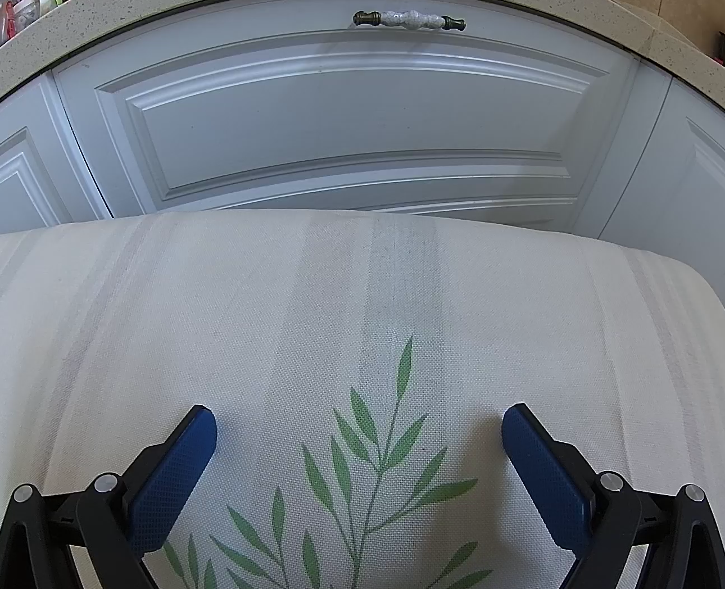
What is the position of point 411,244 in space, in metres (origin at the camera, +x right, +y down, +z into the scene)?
(0.023, -0.023, 0.159)

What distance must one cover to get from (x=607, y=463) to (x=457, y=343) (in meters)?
0.078

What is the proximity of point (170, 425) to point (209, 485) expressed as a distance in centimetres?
2.7

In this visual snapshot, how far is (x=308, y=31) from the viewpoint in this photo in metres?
0.270

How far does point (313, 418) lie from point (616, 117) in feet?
2.083

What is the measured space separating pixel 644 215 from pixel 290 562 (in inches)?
25.41

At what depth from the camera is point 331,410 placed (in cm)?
11.0

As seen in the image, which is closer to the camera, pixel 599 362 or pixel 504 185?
pixel 599 362

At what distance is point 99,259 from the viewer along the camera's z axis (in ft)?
0.510

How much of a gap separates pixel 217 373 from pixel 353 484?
0.062 metres

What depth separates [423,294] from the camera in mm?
141

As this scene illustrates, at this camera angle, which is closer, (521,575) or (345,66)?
(521,575)

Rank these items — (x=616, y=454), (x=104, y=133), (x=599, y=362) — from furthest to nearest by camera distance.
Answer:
(x=104, y=133), (x=599, y=362), (x=616, y=454)

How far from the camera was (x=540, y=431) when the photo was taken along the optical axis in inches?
3.34

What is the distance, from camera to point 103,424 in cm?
10.0

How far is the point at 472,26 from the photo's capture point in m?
0.287

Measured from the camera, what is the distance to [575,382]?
0.377ft

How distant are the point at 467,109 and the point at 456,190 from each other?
0.136 m

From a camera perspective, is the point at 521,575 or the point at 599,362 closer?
the point at 521,575

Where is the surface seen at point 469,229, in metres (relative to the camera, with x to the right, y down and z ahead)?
(0.053, -0.033, 0.167)

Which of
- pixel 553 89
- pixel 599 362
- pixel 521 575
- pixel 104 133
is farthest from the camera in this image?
pixel 553 89

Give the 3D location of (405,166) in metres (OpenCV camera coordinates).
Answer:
(0.057, -0.171, 0.438)

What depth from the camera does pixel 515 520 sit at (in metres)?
0.085
